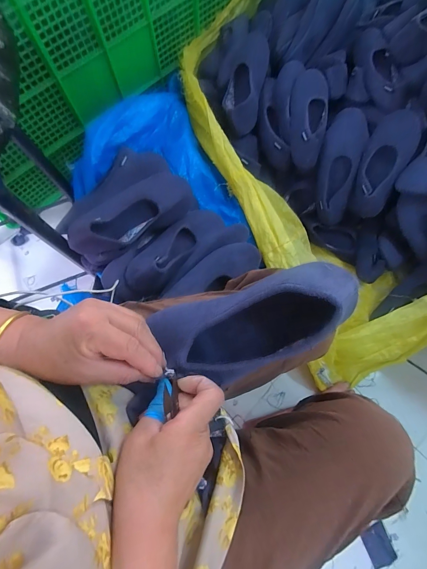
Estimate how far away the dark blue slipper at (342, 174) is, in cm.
74.0
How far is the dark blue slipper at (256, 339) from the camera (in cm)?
27.9
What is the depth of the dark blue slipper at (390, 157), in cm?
72.2
